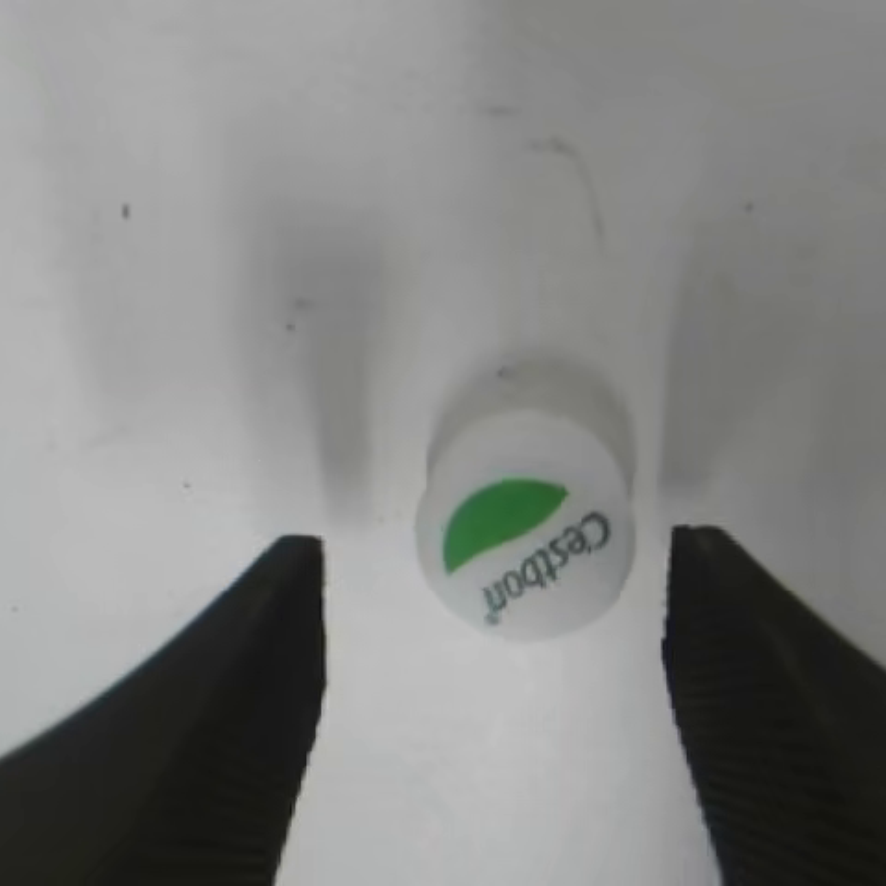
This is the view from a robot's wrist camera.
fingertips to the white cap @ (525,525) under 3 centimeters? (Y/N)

Y

